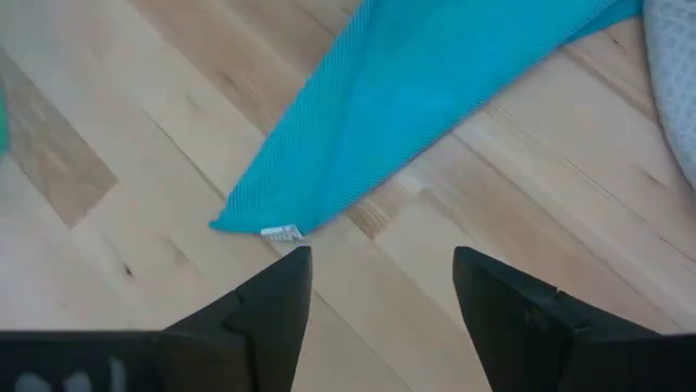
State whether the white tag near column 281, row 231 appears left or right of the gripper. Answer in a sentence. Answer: To reach the white tag near column 281, row 231, the hand has to go left.
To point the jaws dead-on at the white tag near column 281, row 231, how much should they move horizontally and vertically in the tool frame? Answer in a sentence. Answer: To center the white tag near column 281, row 231 on the tool axis, the gripper moves 5.0cm left and 3.4cm down.
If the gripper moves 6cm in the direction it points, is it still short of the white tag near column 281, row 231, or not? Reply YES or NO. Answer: YES.
